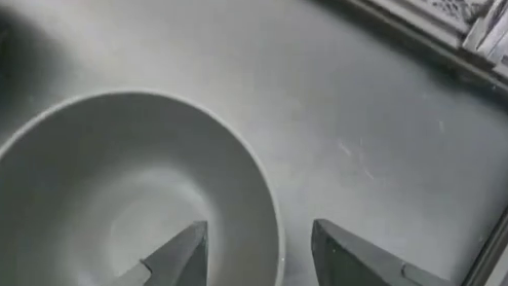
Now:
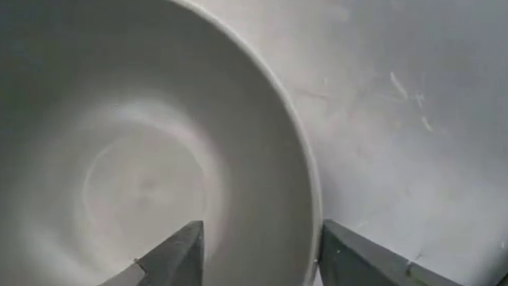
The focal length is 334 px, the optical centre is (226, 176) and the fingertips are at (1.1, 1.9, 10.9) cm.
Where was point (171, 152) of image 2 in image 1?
[177, 204]
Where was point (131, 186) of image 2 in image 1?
[148, 232]
